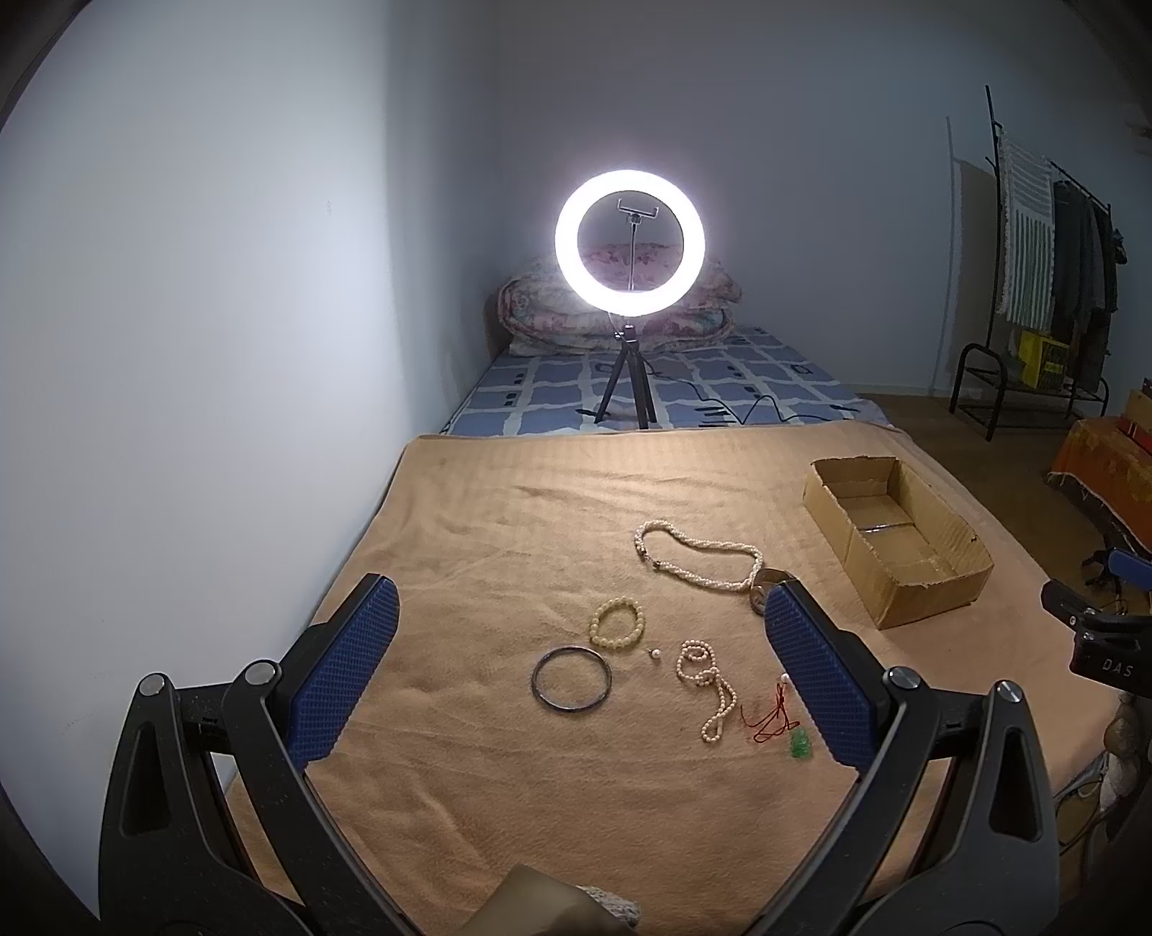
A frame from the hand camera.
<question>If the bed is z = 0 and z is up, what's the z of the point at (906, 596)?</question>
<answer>5.5cm</answer>
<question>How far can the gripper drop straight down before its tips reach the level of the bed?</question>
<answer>25.2cm</answer>
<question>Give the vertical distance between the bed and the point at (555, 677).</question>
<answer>0.0cm</answer>
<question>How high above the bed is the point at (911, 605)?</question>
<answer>4.0cm</answer>
